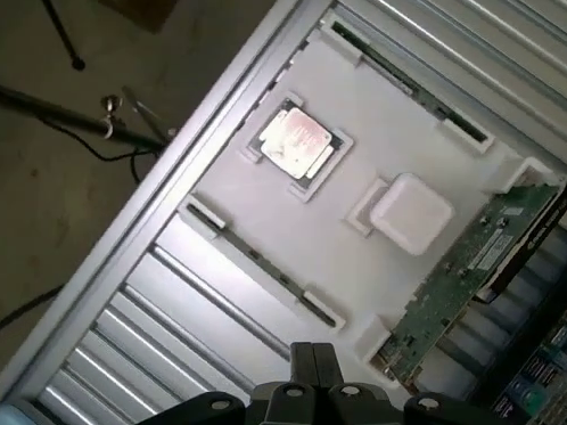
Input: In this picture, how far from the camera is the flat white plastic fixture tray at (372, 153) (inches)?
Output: 13.2 in
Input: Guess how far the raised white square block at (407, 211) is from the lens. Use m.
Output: 0.193 m
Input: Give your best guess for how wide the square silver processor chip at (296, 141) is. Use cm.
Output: 5.3 cm
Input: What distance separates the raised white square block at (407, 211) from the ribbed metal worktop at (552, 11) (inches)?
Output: 10.1 in
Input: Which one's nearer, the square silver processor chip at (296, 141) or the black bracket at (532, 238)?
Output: the black bracket
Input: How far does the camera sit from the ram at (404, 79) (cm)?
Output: 31.4 cm
